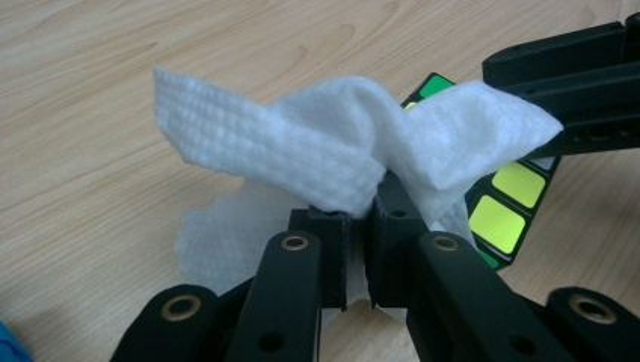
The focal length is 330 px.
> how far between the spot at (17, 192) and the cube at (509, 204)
20.6 cm.
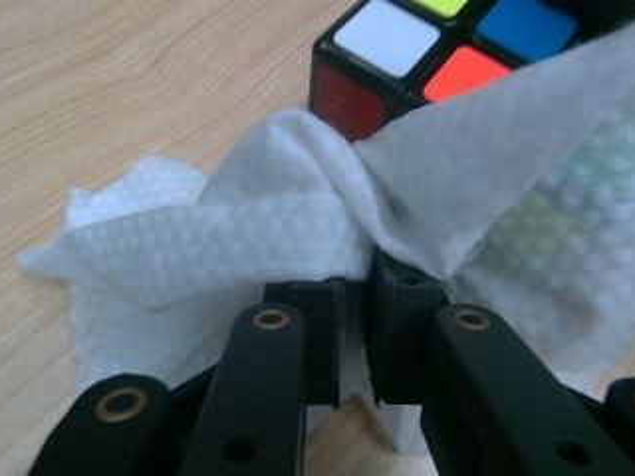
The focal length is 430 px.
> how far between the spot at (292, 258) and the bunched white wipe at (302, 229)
0.5 cm.
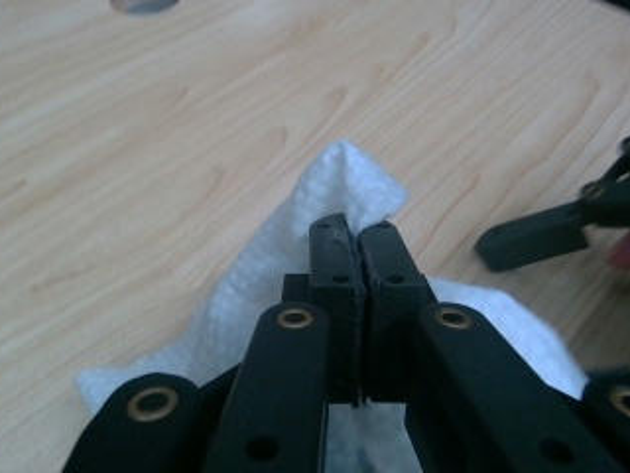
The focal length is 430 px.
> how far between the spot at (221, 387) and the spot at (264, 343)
1.0 cm.
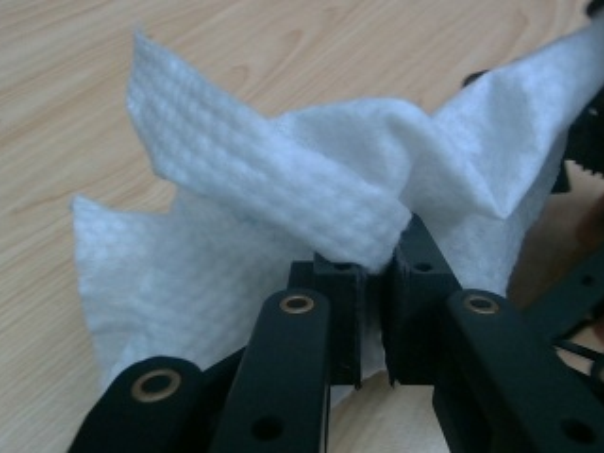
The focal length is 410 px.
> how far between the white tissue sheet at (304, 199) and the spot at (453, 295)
3.4 cm.
